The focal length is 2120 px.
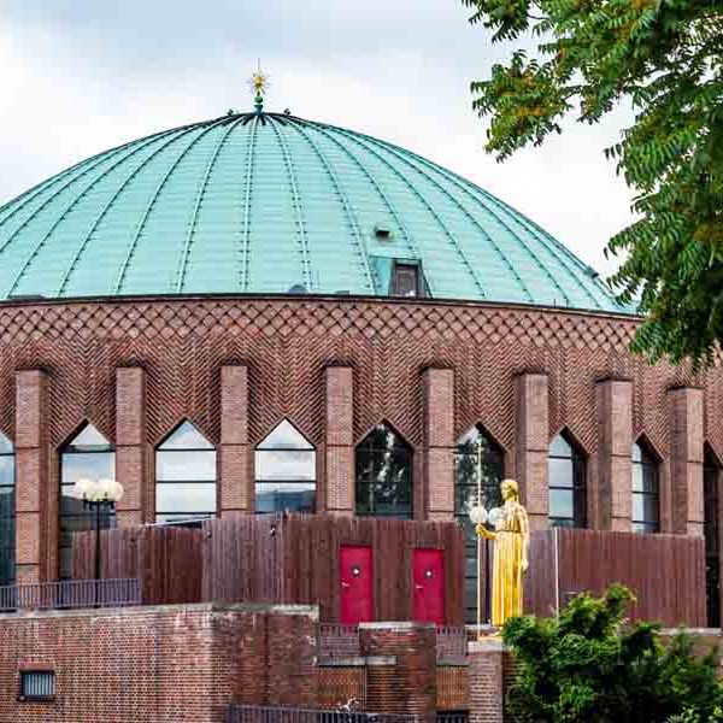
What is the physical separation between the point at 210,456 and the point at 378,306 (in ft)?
20.1

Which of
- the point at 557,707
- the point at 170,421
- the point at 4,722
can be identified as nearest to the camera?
the point at 557,707

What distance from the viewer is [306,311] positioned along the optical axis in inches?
2260

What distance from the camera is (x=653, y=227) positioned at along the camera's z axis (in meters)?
25.5

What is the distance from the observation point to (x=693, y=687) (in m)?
33.3

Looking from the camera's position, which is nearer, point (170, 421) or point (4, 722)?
point (4, 722)

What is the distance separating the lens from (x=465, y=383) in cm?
5838

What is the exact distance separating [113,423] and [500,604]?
2031cm

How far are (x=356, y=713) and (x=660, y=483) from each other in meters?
25.6

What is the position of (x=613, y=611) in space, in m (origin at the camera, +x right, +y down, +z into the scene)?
(4.12, 4.08, 34.50)

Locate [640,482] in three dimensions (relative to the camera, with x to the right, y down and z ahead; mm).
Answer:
(8048, 3494, 61062)

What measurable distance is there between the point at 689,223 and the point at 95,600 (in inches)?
985

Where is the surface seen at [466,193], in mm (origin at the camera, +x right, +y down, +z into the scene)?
(3472, -5535, 69688)

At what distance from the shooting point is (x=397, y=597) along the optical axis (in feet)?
162

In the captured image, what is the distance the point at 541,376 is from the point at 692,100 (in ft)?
112

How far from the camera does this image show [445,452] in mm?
57375

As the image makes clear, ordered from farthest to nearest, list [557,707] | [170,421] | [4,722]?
[170,421]
[4,722]
[557,707]

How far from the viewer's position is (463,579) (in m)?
51.6

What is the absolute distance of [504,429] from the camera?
58.7 meters

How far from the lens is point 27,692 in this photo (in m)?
45.1

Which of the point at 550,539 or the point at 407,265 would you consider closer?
the point at 550,539

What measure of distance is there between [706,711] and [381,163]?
126ft

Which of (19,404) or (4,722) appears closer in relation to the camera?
(4,722)
